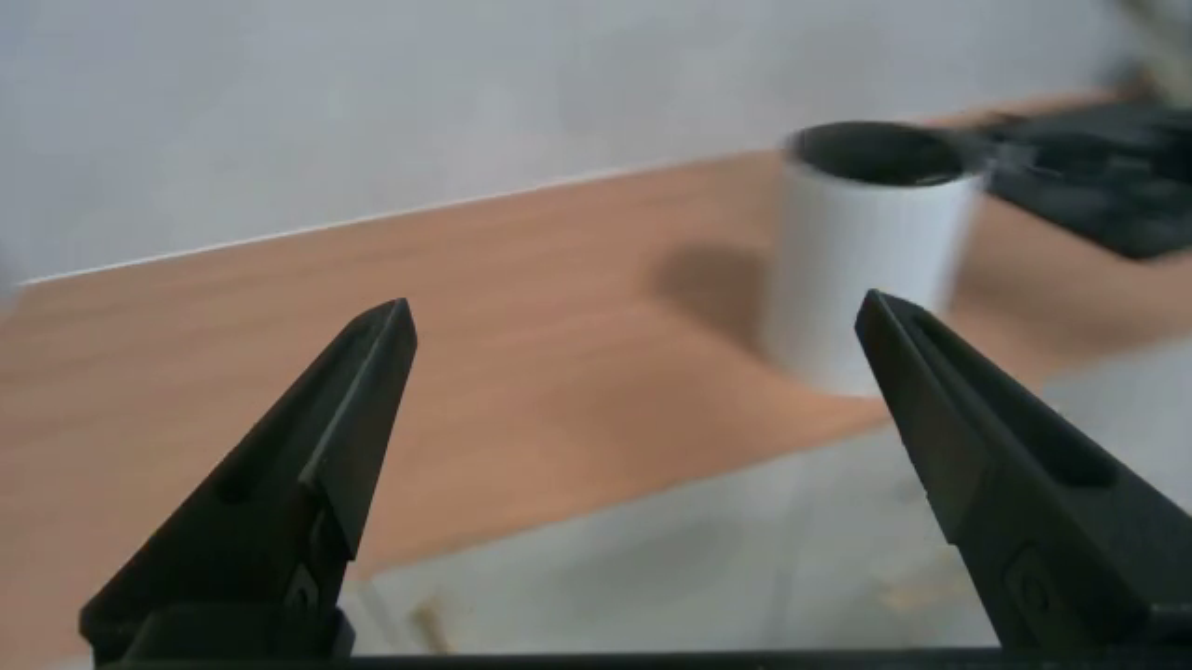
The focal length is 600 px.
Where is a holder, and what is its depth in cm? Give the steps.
Pixel: (866, 252)
Edge pixels: (779, 244), (954, 270)
Size in pixels = √((954 − 779)² + (270 − 244)²) = 177 px
Physical size ≈ 13.8 cm
Depth = focal length × physical size ÷ size in pixels = 600 × 13.8 ÷ 177 = 46.8 cm
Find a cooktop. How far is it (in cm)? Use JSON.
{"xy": [1109, 168], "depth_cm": 93.7}
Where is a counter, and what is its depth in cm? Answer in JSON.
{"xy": [466, 373], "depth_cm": 60.2}
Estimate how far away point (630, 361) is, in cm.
60.4
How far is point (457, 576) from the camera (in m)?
0.495
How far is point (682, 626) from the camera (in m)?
0.708
